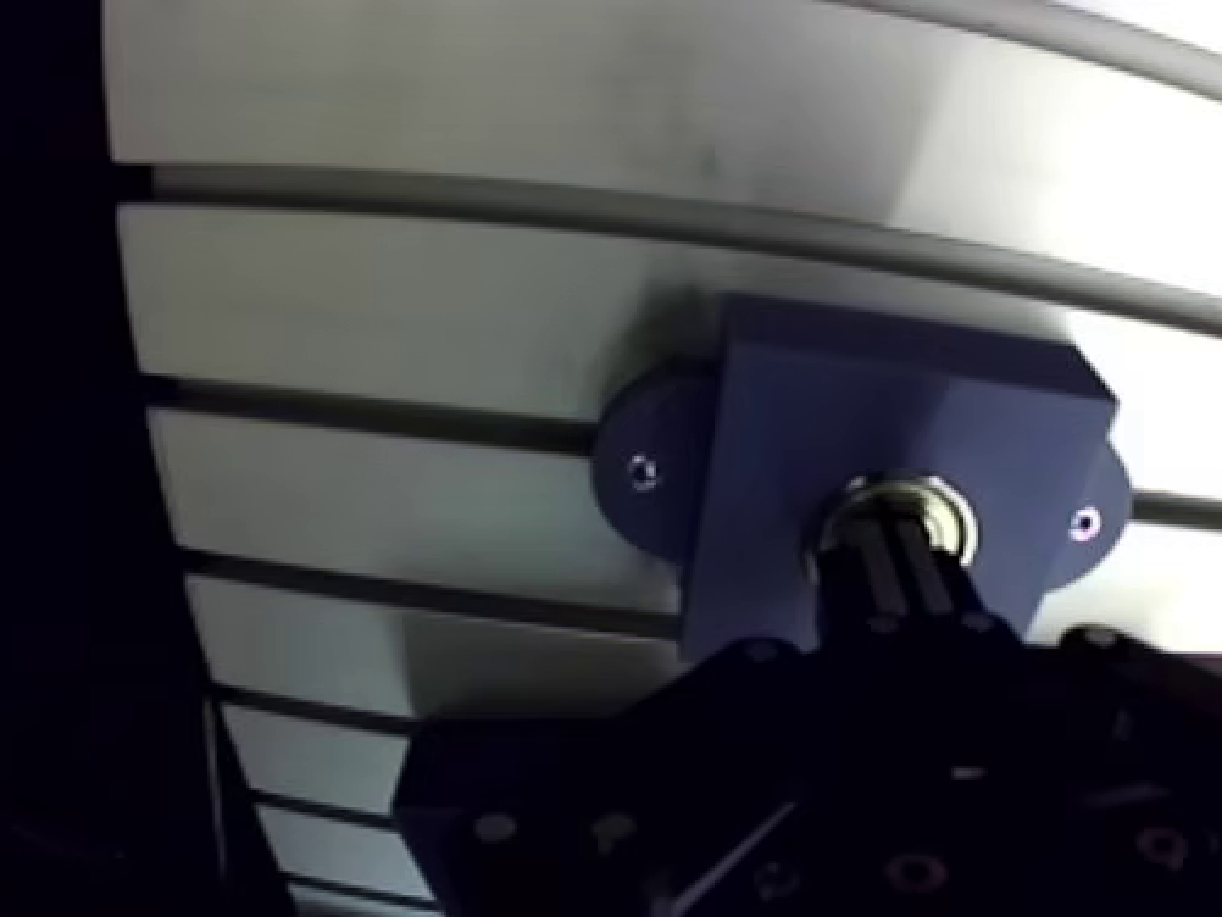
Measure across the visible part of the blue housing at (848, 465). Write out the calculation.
Real size ≈ 10.3 cm
Edges: (594, 490), (1109, 441)
Size in the image = √((1109 - 594)² + (490 - 441)²) = 517 px
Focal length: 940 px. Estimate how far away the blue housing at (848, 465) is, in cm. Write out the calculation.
Depth = focal length · real size / size in the image = 940 · 10.3 / 517 = 18.7 cm
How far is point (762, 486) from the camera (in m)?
0.173
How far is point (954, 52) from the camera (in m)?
0.154
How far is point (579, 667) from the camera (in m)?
0.232
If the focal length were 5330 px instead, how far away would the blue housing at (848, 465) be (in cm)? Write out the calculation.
Depth = focal length · real size / size in the image = 5330 · 10.3 / 517 = 106.2 cm
